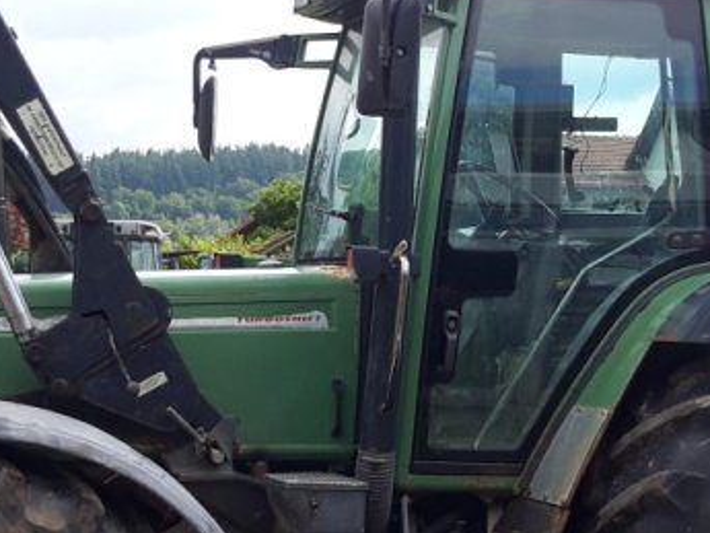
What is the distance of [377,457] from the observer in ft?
16.1

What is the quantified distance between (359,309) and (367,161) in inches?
19.2

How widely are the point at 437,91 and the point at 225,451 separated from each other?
1190 millimetres

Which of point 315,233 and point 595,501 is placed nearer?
point 595,501

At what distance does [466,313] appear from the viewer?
16.7 ft

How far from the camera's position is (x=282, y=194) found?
16.3 m

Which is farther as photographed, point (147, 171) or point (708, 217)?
point (147, 171)

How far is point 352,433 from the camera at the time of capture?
522 cm

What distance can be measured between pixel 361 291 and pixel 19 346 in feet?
3.25

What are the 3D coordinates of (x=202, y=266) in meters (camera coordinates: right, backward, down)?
(-0.55, -6.33, 0.00)

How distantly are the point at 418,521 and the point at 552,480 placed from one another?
546mm

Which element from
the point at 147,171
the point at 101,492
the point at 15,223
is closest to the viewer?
the point at 101,492

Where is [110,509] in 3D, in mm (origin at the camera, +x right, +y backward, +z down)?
(-614, -4402, 609)

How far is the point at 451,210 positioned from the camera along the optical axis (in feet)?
16.5

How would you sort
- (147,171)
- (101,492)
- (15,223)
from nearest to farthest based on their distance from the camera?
(101,492) → (15,223) → (147,171)

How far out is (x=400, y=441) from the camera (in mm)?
5067

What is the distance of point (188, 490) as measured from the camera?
4.84 metres

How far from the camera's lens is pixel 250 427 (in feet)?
16.9

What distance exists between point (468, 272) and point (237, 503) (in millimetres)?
932

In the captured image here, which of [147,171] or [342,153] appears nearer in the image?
[342,153]

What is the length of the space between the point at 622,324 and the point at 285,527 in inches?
44.5

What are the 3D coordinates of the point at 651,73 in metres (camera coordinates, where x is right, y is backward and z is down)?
(0.88, -5.22, -0.57)

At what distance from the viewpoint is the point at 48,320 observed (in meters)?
4.87
